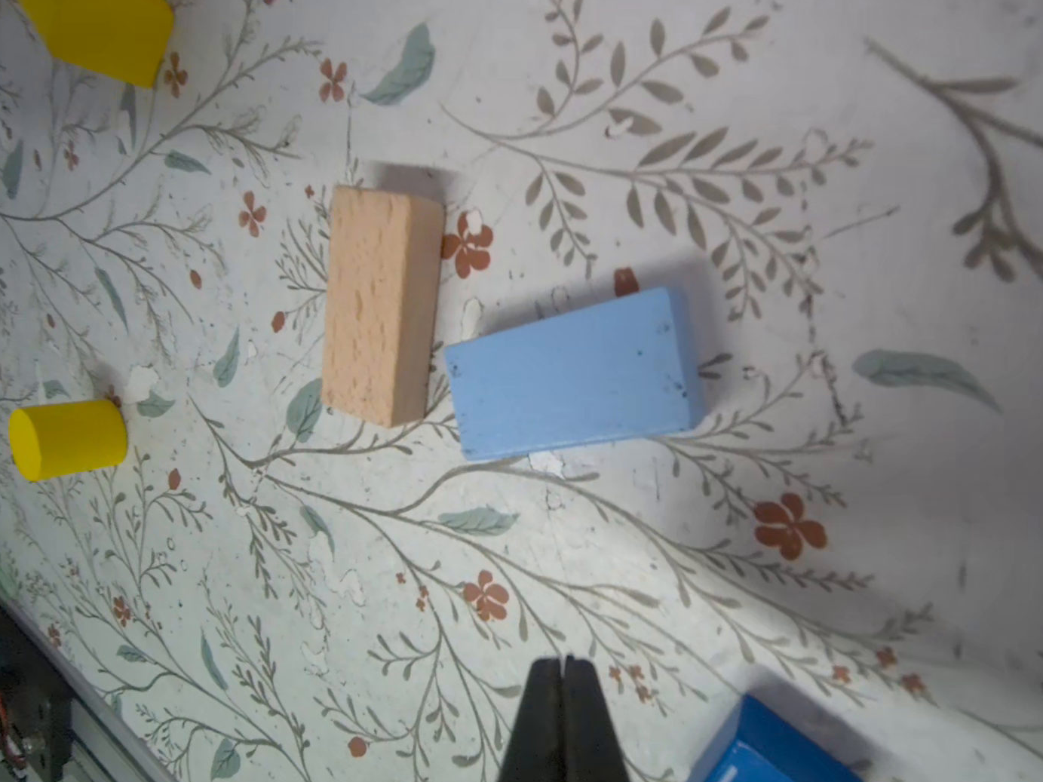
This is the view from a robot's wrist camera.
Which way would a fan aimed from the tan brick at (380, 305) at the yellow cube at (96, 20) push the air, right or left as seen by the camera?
left
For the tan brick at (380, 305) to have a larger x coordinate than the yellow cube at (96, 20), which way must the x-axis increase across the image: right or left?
right
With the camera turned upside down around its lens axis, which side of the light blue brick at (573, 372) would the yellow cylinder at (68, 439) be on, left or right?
right
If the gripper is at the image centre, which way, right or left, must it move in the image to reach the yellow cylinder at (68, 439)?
left
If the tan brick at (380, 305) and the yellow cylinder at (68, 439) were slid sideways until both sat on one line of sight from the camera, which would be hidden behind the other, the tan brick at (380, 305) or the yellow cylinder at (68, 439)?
the yellow cylinder
